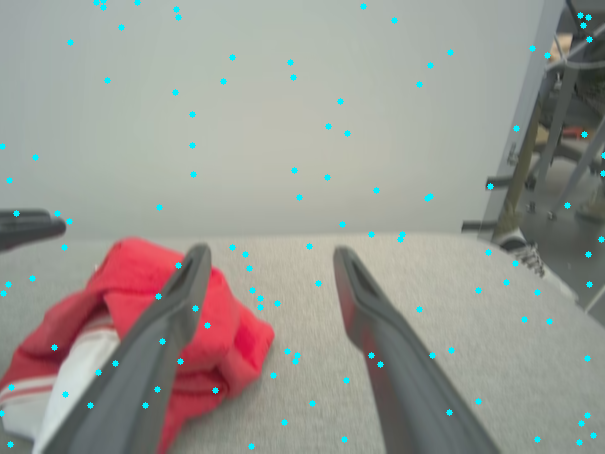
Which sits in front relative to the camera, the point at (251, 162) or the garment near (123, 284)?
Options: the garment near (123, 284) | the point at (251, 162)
the garment near (123, 284)
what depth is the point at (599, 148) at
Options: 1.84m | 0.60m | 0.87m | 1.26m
1.26m
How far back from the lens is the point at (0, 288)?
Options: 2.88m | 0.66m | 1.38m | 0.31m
0.31m
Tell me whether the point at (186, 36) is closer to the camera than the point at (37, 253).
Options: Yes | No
No
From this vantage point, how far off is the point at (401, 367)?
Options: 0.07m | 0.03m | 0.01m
0.07m
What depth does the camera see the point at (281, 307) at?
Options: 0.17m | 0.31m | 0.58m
0.31m
